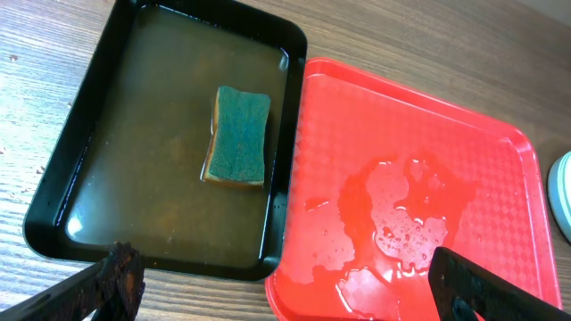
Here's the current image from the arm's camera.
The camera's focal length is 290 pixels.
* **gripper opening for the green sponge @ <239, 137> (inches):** 2
